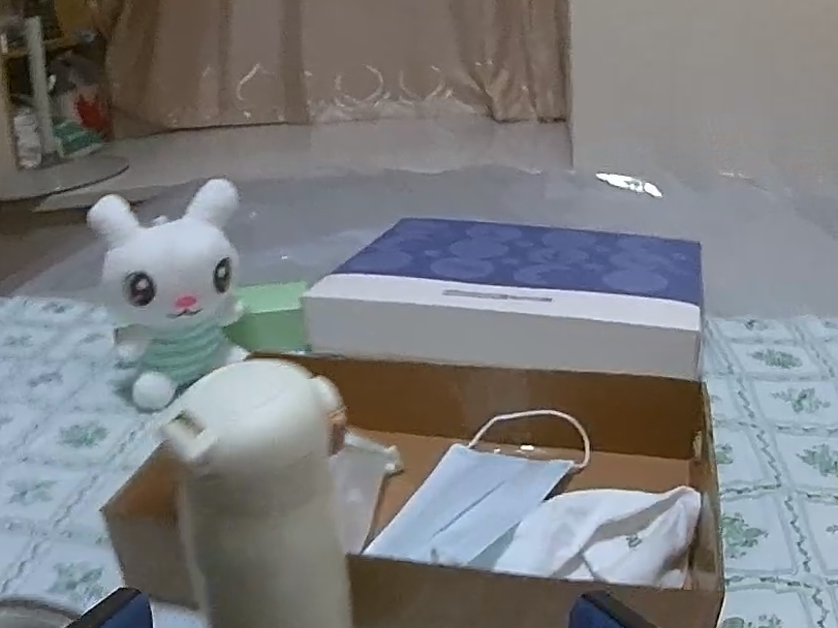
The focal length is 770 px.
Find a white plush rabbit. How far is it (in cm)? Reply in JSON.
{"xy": [177, 296], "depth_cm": 62.5}
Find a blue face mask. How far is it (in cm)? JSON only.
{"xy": [487, 508], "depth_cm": 47.3}
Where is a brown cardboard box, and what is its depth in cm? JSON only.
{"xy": [466, 611], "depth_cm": 36.7}
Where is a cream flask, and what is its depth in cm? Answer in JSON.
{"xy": [270, 550], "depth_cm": 28.8}
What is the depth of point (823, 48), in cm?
112.2
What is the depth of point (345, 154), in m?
1.696
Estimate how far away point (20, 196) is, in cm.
163.2
